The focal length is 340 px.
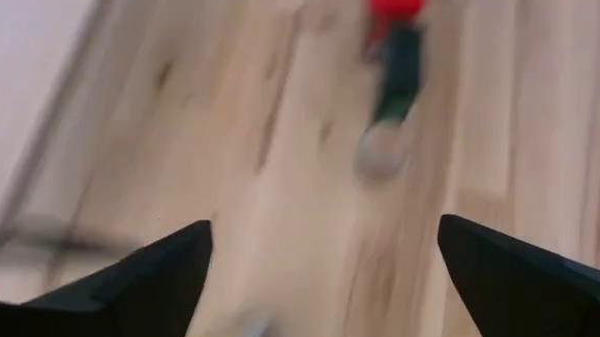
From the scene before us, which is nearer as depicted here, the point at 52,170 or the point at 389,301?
the point at 389,301

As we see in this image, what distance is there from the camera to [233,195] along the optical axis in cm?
31.9

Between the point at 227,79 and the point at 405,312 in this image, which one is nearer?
the point at 405,312

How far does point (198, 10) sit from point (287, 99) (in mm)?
157

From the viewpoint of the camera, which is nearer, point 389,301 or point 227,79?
point 389,301

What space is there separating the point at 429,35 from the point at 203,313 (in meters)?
0.35

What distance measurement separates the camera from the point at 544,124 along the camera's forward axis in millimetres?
317

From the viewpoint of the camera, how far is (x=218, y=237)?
308 millimetres

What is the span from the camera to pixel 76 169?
0.34 m

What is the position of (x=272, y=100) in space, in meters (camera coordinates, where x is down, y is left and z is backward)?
(-0.069, 0.028, -0.345)

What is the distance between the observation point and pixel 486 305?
82 mm

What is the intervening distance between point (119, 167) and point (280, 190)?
0.17m

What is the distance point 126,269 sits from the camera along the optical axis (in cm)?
6.9

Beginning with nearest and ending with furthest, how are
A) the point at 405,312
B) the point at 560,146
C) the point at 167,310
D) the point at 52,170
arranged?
the point at 167,310 < the point at 405,312 < the point at 560,146 < the point at 52,170

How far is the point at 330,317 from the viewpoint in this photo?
0.28 meters

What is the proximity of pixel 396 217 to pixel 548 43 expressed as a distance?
23.9 centimetres

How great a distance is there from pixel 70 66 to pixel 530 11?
503mm

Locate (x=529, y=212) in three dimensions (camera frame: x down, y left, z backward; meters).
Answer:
(0.039, -0.202, -0.295)

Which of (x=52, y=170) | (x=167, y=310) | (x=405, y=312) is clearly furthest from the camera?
(x=52, y=170)

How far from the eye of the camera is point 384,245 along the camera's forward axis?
295 millimetres

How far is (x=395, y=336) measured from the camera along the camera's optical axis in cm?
27.3

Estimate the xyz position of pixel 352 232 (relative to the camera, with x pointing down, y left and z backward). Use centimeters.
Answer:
(5.7, -4.7, -30.1)

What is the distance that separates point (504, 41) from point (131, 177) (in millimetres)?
402
